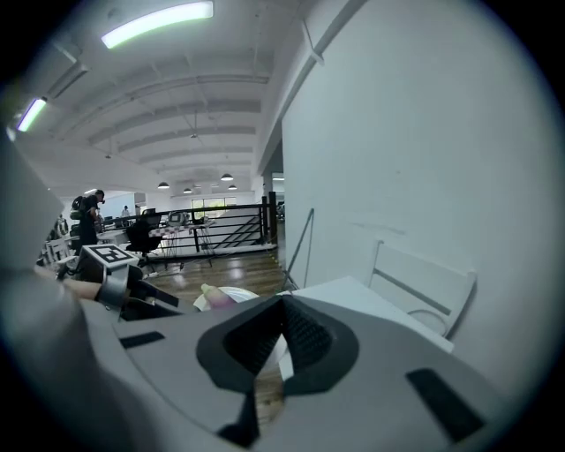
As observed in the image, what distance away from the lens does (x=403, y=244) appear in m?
0.347

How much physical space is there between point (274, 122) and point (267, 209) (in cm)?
163.3

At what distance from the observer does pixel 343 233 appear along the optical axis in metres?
0.649

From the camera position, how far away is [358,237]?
0.550 meters

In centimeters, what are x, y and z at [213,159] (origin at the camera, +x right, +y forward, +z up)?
(-287.4, 468.5, 276.1)

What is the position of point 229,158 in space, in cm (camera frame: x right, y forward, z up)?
(-223.7, 483.5, 280.3)

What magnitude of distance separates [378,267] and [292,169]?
3.792ft

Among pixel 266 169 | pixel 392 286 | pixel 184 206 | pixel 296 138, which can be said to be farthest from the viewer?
pixel 184 206

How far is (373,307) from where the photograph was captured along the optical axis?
31.9 centimetres

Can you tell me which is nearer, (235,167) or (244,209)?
(244,209)

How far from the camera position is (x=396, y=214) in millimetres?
370

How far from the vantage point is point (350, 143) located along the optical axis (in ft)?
1.734

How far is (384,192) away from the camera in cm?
40.9

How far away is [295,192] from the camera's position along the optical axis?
1269 mm

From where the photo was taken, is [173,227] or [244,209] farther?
[244,209]

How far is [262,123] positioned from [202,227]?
8.060 ft

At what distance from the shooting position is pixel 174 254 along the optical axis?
7.014 ft

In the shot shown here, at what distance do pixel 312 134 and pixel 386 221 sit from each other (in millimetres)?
784

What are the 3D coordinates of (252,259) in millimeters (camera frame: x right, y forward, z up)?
(-577, 2384, -598)

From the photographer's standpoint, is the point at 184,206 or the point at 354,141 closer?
the point at 354,141

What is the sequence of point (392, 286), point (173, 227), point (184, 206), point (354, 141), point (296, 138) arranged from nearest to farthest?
point (392, 286) → point (354, 141) → point (296, 138) → point (173, 227) → point (184, 206)

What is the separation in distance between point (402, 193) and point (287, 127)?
4.748ft

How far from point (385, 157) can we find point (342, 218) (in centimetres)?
35.2
